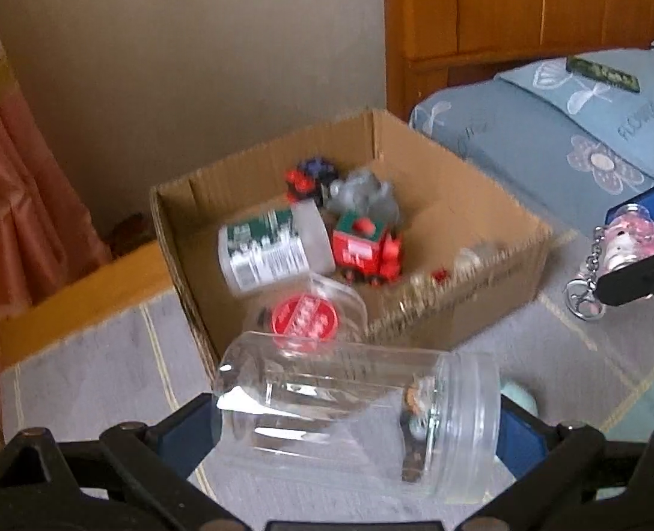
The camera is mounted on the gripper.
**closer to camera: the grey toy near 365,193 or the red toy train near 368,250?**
The red toy train.

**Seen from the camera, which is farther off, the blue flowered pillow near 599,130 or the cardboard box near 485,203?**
The blue flowered pillow.

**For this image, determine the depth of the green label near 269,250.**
About 32.5 centimeters.

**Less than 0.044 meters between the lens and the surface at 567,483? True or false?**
False.

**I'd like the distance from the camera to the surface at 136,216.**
About 94.7 centimeters.

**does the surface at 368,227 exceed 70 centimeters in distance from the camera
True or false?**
False.

